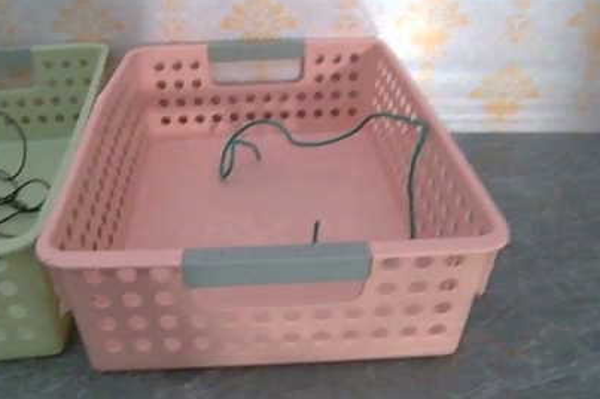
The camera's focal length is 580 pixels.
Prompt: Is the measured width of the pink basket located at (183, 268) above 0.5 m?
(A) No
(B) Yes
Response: A

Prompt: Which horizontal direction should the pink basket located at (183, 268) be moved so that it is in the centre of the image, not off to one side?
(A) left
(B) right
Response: B

